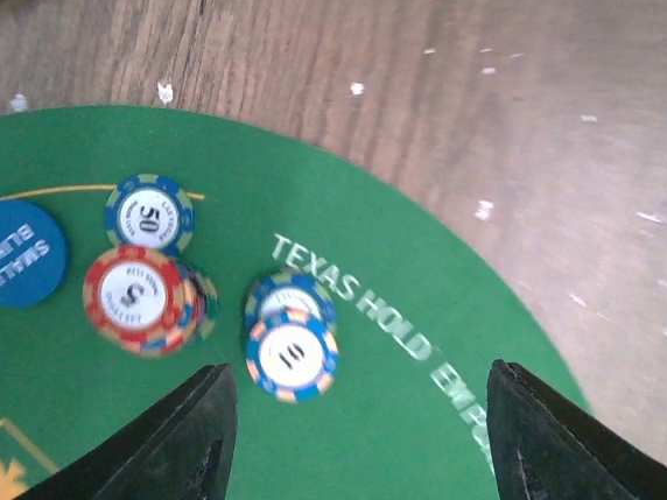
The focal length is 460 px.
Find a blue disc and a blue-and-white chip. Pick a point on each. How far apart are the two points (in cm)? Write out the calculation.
Blue disc: pixel (23, 246), depth ≈ 20.2 cm
Blue-and-white chip: pixel (290, 349), depth ≈ 19.9 cm
Difference across the image ≈ 12.8 cm
Depth difference = 20.2 - 19.9 = 0.3 cm
Distance = sqrt(difference across the image^2 + depth difference^2) = sqrt(12.8^2 + 0.3^2) = 12.8 cm
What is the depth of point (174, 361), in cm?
21.0
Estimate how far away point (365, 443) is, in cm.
21.2
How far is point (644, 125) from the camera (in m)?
0.20
